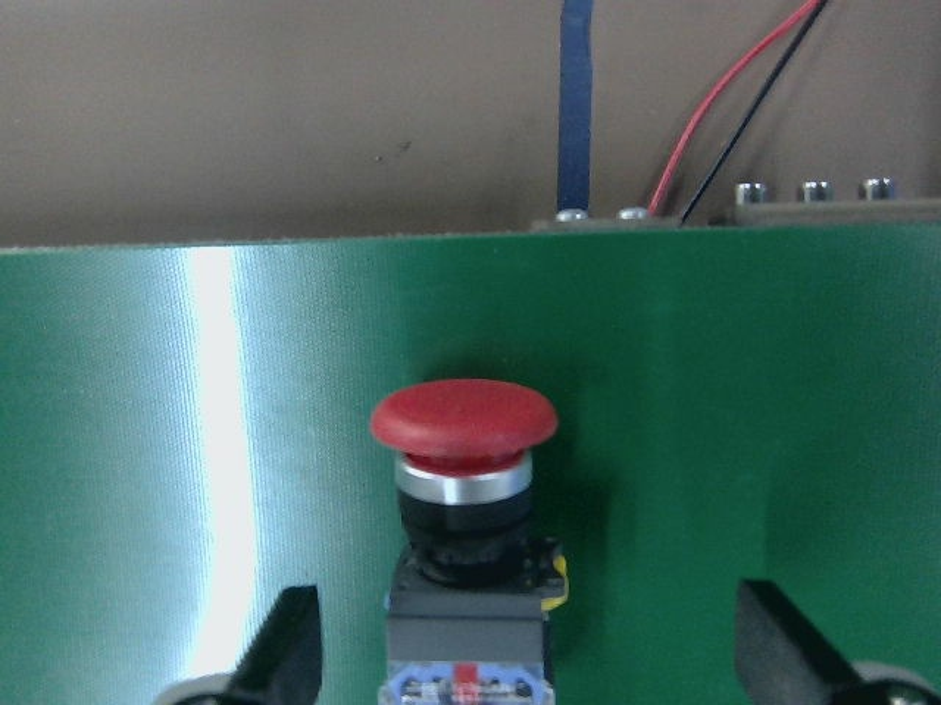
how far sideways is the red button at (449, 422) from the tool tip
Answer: 17 mm to the left
